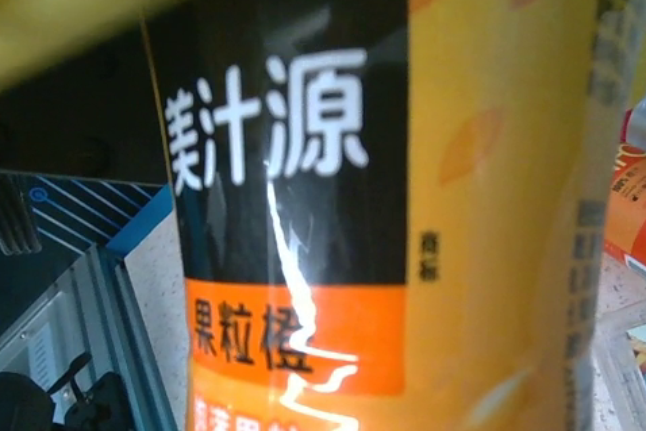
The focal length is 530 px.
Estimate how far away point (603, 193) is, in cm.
5.3
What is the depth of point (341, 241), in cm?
4.6
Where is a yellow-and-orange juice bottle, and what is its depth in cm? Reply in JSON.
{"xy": [391, 127], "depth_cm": 4.3}
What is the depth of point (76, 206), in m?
0.614
